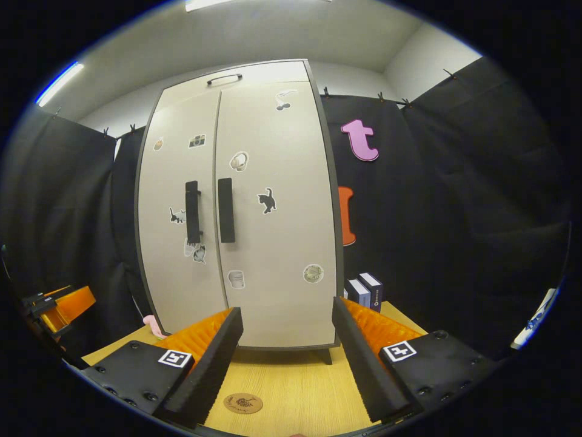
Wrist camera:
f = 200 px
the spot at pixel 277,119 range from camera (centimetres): 42
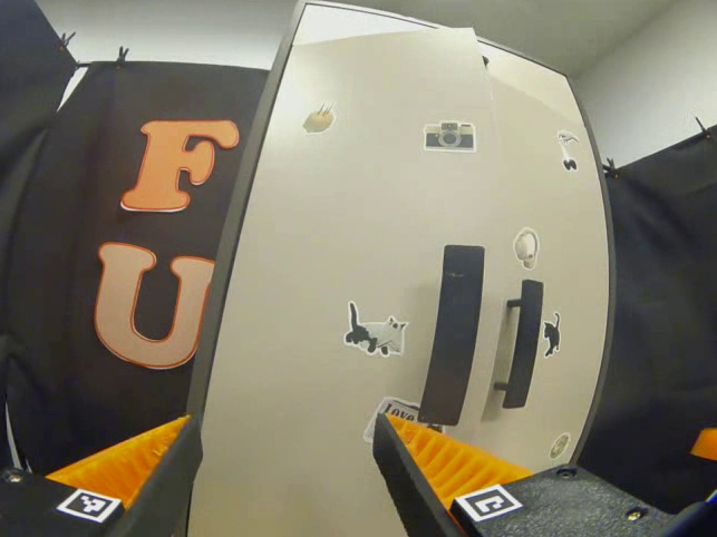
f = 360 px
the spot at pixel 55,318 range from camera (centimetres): 66
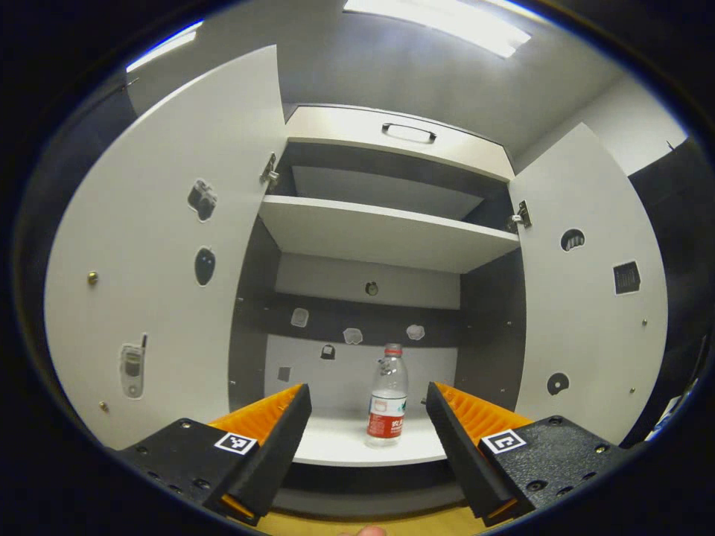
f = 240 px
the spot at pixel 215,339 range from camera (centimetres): 25
